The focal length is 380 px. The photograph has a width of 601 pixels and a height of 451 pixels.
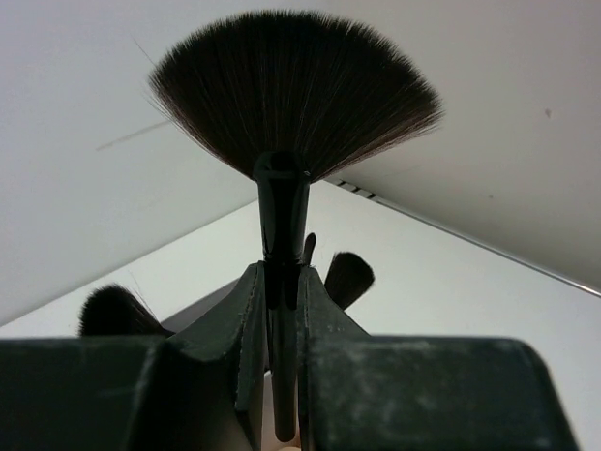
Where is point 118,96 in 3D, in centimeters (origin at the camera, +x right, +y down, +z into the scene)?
(-17.4, -12.4, 36.3)

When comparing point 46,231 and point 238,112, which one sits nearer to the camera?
point 238,112

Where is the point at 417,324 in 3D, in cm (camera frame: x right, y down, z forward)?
(10.9, 9.2, 35.0)

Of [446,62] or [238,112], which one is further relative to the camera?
[446,62]

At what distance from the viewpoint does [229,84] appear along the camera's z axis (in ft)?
0.366

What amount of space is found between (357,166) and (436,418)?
0.594 metres

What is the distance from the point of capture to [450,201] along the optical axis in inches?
20.30

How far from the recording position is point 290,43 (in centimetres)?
10.8

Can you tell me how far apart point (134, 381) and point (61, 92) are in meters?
0.374

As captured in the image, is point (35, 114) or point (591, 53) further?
point (591, 53)

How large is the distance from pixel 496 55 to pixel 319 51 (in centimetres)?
38.3

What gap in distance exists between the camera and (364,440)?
0.029 metres

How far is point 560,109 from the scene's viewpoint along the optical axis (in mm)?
383

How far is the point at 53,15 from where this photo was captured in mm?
306

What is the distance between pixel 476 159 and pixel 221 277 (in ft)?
1.110

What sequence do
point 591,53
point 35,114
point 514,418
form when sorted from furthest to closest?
point 591,53 > point 35,114 > point 514,418

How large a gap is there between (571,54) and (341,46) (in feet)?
1.214

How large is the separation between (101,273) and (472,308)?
15.38 inches

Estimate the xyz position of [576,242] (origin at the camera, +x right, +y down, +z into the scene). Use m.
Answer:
(0.312, 0.019, 0.422)

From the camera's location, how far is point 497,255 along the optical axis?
1.506 feet

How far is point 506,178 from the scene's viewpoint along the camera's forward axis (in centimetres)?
45.0

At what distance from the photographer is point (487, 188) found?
18.59 inches

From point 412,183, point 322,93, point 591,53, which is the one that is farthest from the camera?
point 412,183
